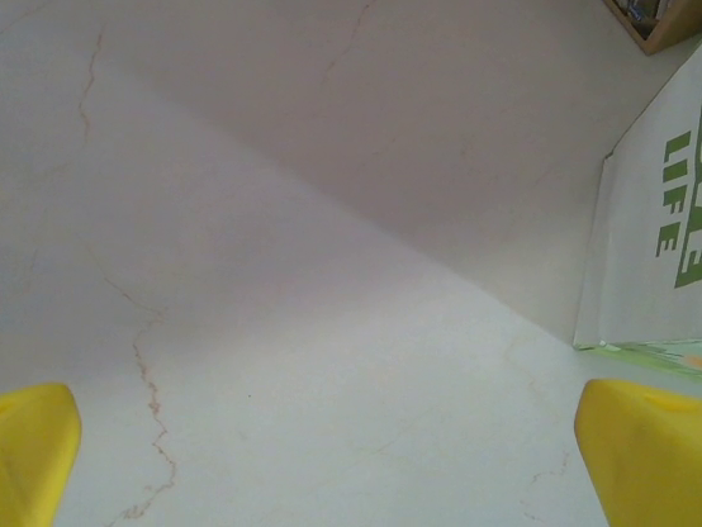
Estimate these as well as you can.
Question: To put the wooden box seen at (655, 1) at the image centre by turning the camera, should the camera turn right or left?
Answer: right

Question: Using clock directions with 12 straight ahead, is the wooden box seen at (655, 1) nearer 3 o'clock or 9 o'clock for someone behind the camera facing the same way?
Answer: 3 o'clock

